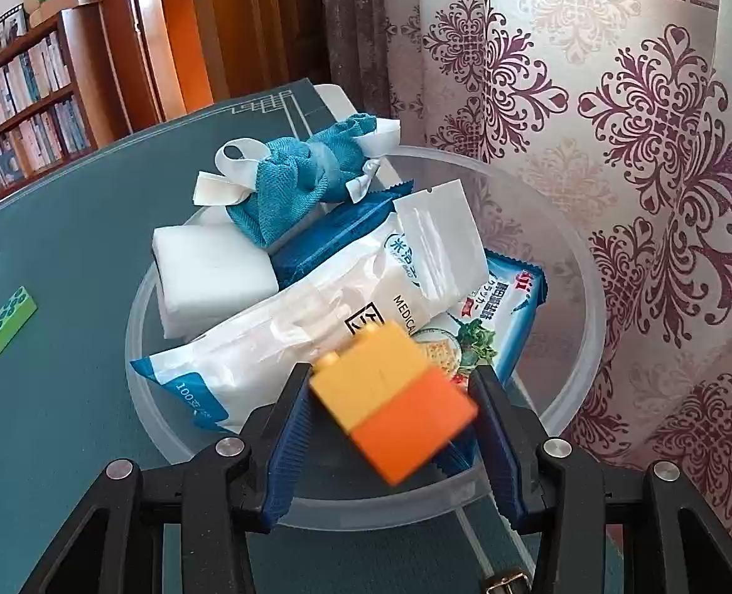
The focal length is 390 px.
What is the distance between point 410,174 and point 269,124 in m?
0.231

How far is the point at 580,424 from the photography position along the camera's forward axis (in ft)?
0.699

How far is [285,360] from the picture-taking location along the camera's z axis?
0.126m

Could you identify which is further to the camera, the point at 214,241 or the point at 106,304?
the point at 106,304

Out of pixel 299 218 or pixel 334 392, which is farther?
pixel 299 218

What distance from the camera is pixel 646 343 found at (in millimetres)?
142

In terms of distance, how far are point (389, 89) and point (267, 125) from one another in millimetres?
451

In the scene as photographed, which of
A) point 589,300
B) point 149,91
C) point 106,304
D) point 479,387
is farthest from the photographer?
point 149,91

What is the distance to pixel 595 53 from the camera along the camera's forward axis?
18.5 centimetres

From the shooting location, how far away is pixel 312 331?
0.130 meters

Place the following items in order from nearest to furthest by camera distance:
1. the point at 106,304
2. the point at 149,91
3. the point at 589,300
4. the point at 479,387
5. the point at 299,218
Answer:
the point at 479,387, the point at 589,300, the point at 299,218, the point at 106,304, the point at 149,91

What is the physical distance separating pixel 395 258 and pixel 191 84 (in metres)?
1.994

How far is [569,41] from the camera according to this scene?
0.612 feet

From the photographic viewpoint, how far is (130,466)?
0.070 m

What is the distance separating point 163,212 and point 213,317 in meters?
0.203

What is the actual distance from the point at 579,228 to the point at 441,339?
0.715 ft

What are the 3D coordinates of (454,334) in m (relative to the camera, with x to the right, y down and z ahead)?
(0.035, 0.015, 0.150)

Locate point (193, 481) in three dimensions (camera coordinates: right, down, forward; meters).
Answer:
(-0.037, 0.039, 0.069)

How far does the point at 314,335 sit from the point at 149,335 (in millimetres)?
90

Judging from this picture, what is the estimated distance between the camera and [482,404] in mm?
98

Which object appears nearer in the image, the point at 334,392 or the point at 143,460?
the point at 334,392

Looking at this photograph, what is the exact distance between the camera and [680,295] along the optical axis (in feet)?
0.382

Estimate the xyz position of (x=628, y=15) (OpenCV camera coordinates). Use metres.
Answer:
(0.170, -0.183, 0.157)
